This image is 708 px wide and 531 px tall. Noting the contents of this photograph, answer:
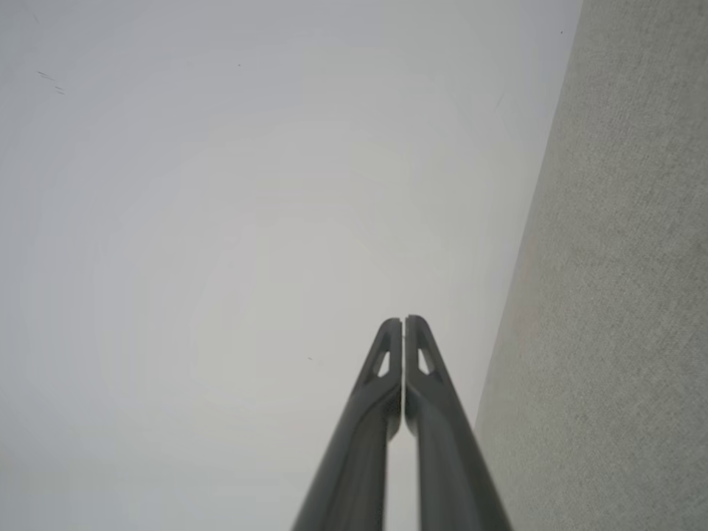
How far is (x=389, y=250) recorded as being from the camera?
2.025 feet

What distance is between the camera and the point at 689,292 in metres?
0.148

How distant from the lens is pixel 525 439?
1.118 ft

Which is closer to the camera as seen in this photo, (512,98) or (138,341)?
(512,98)

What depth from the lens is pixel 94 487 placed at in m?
0.885

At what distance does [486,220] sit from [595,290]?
0.382 meters

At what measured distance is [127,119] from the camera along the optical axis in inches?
20.76

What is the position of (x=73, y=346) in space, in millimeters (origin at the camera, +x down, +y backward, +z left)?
(147, -707, 502)

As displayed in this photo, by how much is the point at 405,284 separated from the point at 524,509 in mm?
384

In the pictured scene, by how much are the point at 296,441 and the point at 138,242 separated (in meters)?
0.544

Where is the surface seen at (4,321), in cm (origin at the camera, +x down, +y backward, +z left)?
(9.6, -67.0, 59.2)

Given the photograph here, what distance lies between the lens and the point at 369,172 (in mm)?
563

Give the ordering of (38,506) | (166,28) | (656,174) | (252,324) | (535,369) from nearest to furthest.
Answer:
(656,174) → (535,369) → (166,28) → (252,324) → (38,506)

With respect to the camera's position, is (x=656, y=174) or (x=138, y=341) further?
(x=138, y=341)

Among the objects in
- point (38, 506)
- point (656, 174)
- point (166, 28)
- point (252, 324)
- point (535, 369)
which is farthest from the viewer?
point (38, 506)

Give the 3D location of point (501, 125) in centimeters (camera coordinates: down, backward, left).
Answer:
(-20.6, -51.4, -21.8)

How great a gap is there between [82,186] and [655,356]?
693 millimetres

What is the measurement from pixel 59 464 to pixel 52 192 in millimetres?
646

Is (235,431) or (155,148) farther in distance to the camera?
(235,431)

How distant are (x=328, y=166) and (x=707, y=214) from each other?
0.478 m

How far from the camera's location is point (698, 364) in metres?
0.142

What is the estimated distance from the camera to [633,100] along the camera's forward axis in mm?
193

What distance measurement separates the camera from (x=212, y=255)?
0.631m
